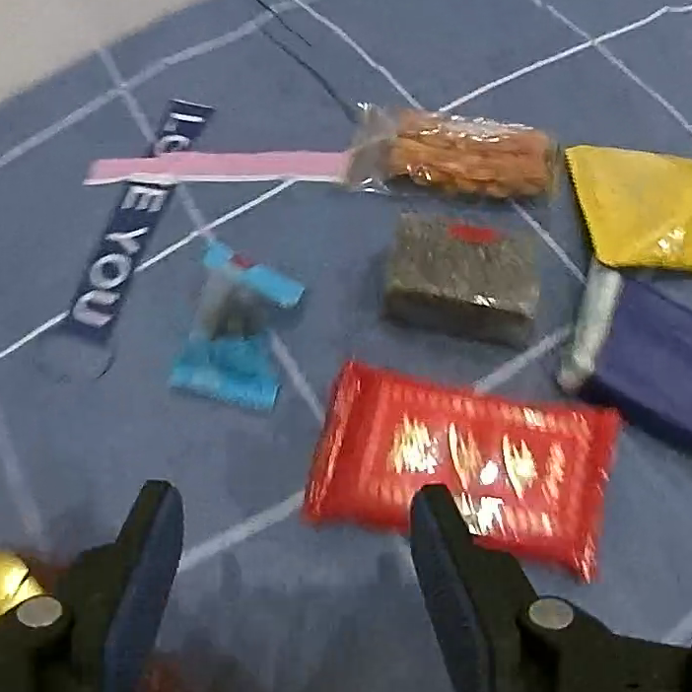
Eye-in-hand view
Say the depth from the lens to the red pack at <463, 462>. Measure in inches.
7.9 inches
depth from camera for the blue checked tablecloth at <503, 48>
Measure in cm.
30.1 centimeters
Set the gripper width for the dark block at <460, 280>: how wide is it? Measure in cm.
6.0 centimeters
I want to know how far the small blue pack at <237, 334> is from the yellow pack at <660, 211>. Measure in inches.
7.4 inches
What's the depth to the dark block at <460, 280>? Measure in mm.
218 millimeters
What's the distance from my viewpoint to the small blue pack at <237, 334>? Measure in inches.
9.0 inches
